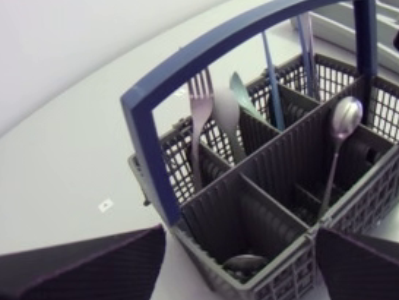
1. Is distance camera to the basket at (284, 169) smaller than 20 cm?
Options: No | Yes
No
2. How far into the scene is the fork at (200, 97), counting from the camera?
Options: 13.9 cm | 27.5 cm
27.5 cm
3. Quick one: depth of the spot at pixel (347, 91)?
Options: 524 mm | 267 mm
267 mm
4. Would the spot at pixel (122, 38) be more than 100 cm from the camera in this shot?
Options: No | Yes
No
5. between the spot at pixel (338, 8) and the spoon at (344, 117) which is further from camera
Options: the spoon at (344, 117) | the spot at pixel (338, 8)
the spot at pixel (338, 8)
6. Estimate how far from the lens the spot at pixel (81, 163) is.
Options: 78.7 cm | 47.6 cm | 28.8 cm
47.6 cm
